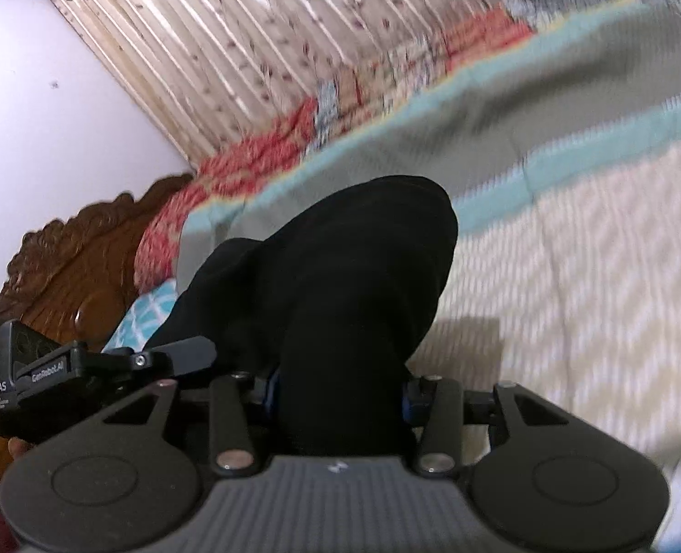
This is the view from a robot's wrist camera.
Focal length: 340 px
**Question:** Can you measure the point at (106, 149) to the bedspread at (572, 271)?
**Answer:** 161.8 cm

**Question:** i need the depth for the bedspread at (572, 271)
**Answer:** 21.8 cm

**Question:** Which is closest to the camera between the point at (499, 190) and the point at (95, 38)?
**Answer:** the point at (499, 190)

**Question:** The point at (106, 149) and the point at (576, 214): which is further from the camera?
**Answer:** the point at (106, 149)

**Question:** camera to the point at (263, 90) distance pls
**Answer:** 122.8 cm

**Question:** For this image, determine the depth of the point at (526, 219).
**Answer:** 30.6 cm

**Question:** How far is the point at (526, 219) away from the point at (576, 82)?
**Answer:** 30.0 cm

